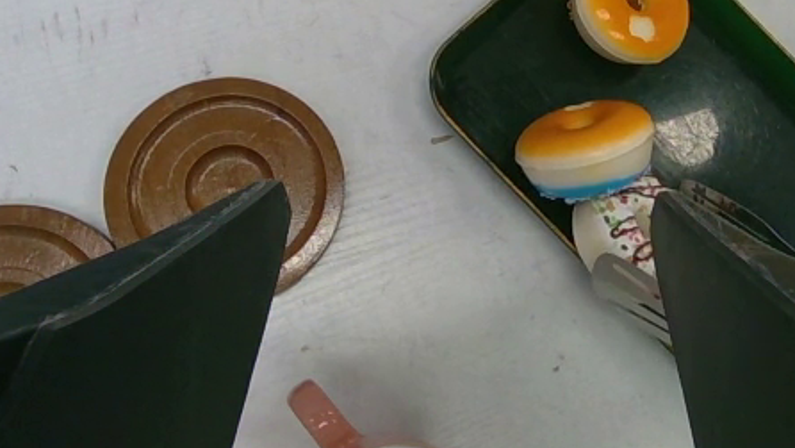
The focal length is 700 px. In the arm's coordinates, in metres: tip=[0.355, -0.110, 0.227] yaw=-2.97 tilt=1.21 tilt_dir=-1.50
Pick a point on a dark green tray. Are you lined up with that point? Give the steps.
Dark green tray: pixel (749, 127)
Spot straight below the gripper: (379, 282)
Offset right in the image ≈ 0.210 m
Offset up in the image ≈ 0.095 m
Image right, in the arm's axes = (cos(yaw), sin(yaw)) = (cos(-2.97), sin(-2.97)) = (-0.985, -0.171)
Image up, in the arm's axes = (-sin(yaw), cos(yaw)) = (0.171, -0.985)
Move = offset right × image right + offset up × image up = 0.210 × (-0.985, -0.171) + 0.095 × (0.171, -0.985) = (-0.191, -0.129) m
Target = tip + move = (0.355, -0.110) + (-0.191, -0.129) = (0.164, -0.239) m
Distance to move = √((-0.191)² + (-0.129)²) = 0.230 m
Lined up (within 0.02 m)? 0.230 ≥ 0.02, so no
